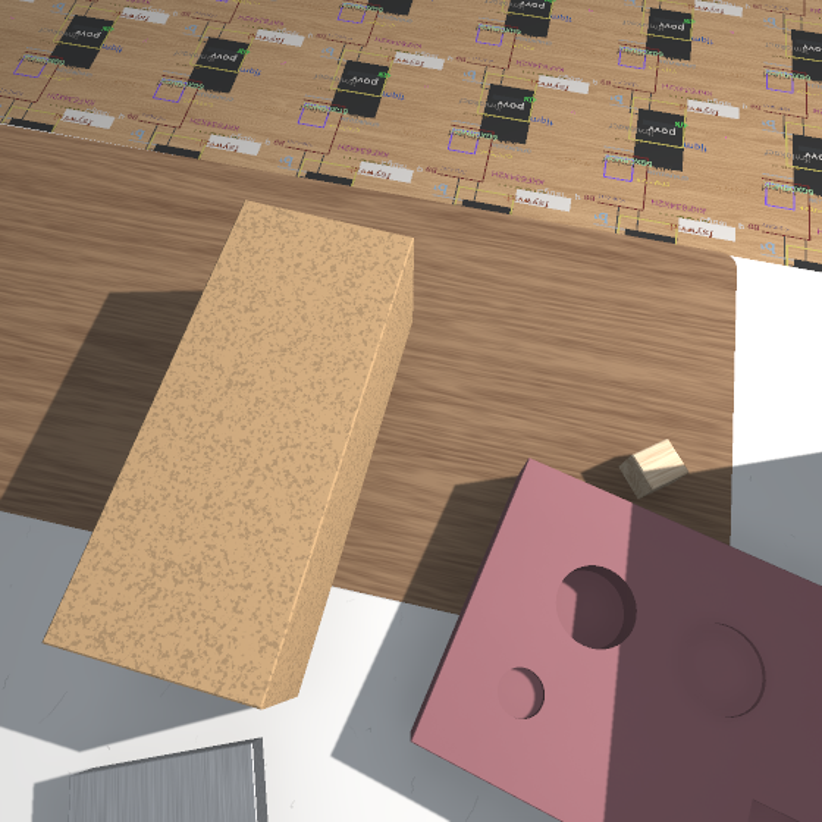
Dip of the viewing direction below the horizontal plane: 68°
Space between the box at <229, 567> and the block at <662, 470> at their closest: 5.6 inches
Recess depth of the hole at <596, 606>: 0.8 inches
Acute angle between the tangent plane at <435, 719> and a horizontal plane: 0°
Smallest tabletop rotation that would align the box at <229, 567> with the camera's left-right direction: 75°
